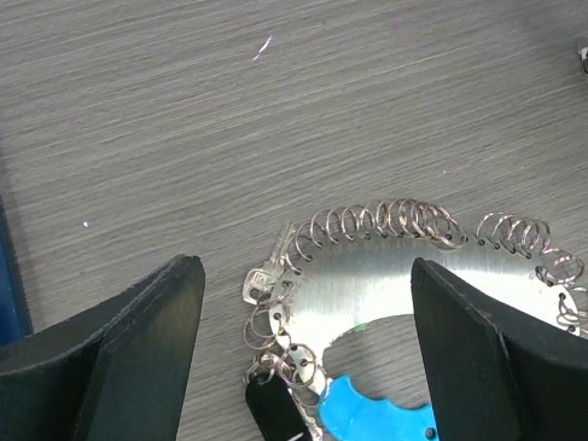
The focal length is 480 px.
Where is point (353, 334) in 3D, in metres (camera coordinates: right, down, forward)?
(0.033, 0.062, 0.260)

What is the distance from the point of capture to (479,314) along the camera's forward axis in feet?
0.313

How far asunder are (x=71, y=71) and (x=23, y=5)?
0.224 feet

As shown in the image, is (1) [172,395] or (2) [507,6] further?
(2) [507,6]

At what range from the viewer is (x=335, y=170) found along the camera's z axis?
0.951 feet

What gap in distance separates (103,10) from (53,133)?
97 mm

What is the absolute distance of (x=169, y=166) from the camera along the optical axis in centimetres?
29.3

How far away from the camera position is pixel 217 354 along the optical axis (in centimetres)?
25.8

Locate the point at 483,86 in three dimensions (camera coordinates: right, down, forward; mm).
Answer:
(126, -89, 307)

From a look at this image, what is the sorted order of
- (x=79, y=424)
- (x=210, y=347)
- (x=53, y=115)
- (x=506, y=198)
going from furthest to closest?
(x=53, y=115) > (x=506, y=198) > (x=210, y=347) > (x=79, y=424)

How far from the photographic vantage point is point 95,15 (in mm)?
329

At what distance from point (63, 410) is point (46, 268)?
23.2 cm

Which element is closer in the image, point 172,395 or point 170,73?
point 172,395

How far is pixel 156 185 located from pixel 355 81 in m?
0.143

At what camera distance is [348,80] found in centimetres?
31.0

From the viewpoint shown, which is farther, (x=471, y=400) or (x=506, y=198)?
(x=506, y=198)

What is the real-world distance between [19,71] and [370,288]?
0.870ft

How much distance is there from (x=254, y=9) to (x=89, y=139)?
0.142 meters

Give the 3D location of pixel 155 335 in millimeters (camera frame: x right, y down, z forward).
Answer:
(-31, 25, 107)

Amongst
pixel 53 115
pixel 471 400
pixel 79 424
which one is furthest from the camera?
pixel 53 115

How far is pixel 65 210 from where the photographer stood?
28.5 cm

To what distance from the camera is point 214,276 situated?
0.272 metres

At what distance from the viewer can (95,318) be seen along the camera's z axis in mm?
96
